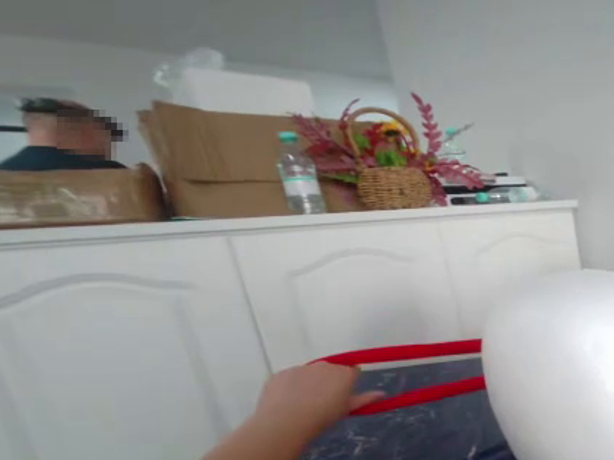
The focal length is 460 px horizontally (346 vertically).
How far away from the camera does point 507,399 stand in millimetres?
269

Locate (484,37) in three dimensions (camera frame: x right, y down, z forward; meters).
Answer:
(0.494, -0.782, 1.444)

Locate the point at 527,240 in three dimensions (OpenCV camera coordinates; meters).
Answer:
(0.481, 0.015, 1.056)

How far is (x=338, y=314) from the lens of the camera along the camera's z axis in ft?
3.309

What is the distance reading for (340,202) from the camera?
3.646ft

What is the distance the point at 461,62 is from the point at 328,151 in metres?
0.758

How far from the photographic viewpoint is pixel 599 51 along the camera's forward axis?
1.038 metres

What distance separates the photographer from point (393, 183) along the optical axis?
102.6 centimetres

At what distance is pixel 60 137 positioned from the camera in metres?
2.251

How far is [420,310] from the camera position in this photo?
102.5 centimetres

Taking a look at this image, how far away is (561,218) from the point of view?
1092mm

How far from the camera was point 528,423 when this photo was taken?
0.815 ft

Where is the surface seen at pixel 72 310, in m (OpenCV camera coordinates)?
(-0.328, 0.176, 0.975)
